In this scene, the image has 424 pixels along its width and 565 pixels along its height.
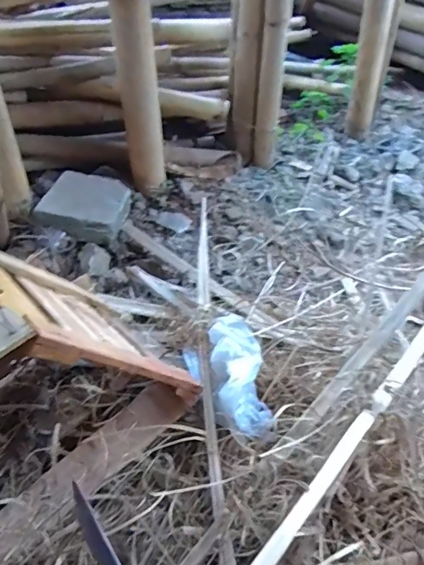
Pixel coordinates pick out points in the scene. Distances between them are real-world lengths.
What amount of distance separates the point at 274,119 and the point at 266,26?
26.7 cm

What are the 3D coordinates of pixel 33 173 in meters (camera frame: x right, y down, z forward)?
(-0.541, -0.330, 1.366)

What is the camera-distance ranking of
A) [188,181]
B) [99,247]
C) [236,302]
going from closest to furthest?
1. [236,302]
2. [99,247]
3. [188,181]

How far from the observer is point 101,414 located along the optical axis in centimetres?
77.4

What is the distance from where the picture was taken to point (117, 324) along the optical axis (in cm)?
85.4

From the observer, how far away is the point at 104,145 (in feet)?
4.475

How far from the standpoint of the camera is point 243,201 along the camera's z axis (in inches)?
52.87

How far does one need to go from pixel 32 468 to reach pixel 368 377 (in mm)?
569

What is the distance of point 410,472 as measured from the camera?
2.159 feet

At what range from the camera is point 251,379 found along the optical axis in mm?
752

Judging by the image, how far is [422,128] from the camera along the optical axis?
5.754ft

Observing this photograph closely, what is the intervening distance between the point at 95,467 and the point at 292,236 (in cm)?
78.2

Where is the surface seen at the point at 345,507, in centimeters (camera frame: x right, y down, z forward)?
(18.9, 31.9, 64.0)

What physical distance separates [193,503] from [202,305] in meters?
0.372

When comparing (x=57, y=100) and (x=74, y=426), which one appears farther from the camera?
(x=57, y=100)

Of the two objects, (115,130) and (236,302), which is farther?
(115,130)

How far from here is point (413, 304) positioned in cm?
78.9

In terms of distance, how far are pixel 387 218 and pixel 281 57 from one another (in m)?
0.565

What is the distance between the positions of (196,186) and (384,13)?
33.53 inches

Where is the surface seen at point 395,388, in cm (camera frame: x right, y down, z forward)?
(27.2, 15.7, 66.9)

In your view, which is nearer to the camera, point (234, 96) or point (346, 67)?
point (234, 96)

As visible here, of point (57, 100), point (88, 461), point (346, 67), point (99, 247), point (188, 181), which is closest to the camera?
point (88, 461)

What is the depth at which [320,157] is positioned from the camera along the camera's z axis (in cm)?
152.2
